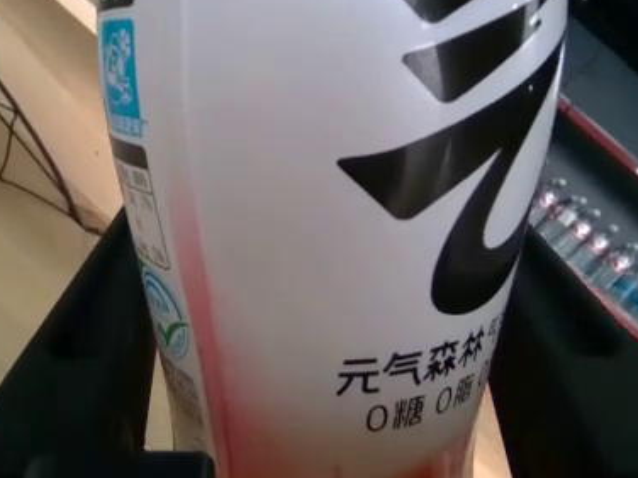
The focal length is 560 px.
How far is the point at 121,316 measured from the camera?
0.085 meters

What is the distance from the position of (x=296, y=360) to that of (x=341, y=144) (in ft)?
0.099

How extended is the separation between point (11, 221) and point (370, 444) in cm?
43.7

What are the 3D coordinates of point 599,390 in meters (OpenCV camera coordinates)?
(0.037, 0.020, 0.077)

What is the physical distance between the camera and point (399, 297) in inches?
2.87

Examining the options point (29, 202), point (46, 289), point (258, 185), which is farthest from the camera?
point (29, 202)

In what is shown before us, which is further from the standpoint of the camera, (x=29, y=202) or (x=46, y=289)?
(x=29, y=202)

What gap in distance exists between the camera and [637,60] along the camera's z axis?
2.344m

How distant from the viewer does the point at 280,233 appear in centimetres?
6.7

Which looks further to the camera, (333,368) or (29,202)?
(29,202)

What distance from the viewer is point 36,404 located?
0.069m

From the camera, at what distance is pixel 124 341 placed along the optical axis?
8.2 cm

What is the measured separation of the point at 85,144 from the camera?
0.559 meters

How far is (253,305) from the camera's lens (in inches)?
2.83

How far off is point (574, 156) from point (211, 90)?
2087 millimetres

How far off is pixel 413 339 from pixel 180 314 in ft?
0.104

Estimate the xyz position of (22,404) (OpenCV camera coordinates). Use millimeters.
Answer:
(-38, 21, 69)

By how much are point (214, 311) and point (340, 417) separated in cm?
2.4

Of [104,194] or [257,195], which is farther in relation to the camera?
[104,194]

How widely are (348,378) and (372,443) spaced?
1.4 cm

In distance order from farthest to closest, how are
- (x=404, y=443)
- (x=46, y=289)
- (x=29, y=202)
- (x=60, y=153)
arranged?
1. (x=60, y=153)
2. (x=29, y=202)
3. (x=46, y=289)
4. (x=404, y=443)

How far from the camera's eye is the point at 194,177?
0.213 ft

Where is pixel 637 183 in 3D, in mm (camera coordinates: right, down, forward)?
(1053, -186, 1923)
